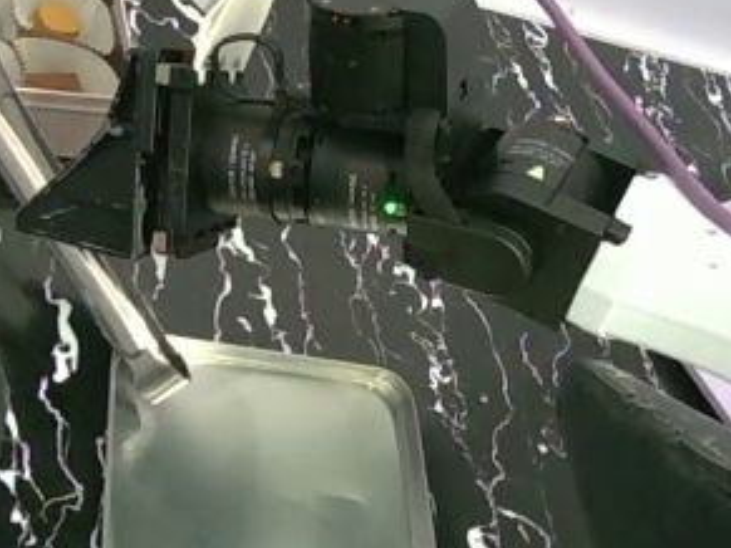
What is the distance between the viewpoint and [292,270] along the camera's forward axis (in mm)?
631

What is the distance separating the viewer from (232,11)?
17.68 inches

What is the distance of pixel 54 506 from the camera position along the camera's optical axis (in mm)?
476

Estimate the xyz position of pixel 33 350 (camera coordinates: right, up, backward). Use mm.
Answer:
(-179, -41, -517)

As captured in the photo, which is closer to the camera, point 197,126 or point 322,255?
point 197,126

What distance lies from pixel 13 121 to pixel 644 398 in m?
0.449

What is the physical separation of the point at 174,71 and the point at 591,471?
33.9 centimetres

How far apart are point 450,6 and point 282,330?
266 mm

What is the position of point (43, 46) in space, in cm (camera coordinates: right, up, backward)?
(-20.1, 14.2, -59.5)

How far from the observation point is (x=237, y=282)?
605mm

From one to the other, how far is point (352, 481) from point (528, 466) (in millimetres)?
129

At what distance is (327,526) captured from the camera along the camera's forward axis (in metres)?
0.538

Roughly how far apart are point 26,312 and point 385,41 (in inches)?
10.29

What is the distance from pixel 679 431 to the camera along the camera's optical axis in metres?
0.112

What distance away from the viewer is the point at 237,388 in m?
0.561

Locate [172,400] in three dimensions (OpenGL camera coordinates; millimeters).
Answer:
(-108, -70, -537)

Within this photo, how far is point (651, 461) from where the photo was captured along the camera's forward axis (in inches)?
4.64

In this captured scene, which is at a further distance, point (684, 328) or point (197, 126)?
point (197, 126)

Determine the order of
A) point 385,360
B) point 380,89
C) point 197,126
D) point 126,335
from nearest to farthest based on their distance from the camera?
point 380,89
point 197,126
point 126,335
point 385,360

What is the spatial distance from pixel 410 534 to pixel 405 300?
16.4 centimetres

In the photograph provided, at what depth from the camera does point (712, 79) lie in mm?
1032

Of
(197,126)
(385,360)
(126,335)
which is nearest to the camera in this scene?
(197,126)

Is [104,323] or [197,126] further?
[104,323]
